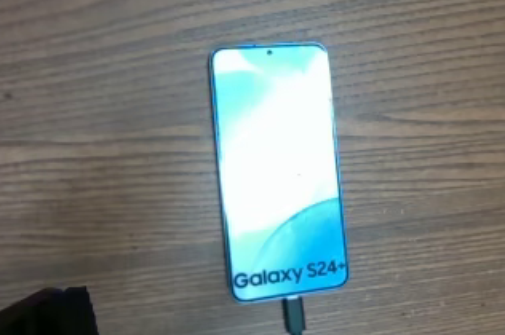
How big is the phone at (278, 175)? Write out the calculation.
Actual size: about 15.8 cm
Endpoints: (267, 45), (290, 296)
Size in the image = sqrt((290 - 267)^2 + (296 - 45)^2) = 252 px
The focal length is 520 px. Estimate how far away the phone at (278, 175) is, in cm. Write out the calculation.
Depth = focal length * actual size / size in the image = 520 * 15.8 / 252 = 32.6 cm
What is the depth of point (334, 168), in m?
0.333
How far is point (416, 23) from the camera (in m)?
0.367
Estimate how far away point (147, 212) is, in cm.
31.1
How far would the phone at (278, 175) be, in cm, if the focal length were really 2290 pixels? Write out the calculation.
Depth = focal length * actual size / size in the image = 2290 * 15.8 / 252 = 143.6 cm
